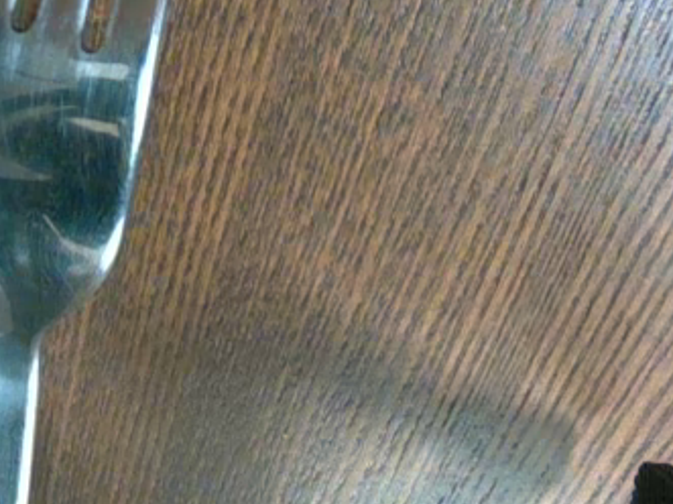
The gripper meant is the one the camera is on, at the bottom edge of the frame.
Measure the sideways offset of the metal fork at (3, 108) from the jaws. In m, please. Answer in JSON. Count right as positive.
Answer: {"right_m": -0.036}
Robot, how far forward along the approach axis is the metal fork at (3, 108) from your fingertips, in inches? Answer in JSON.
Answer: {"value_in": 0.3}
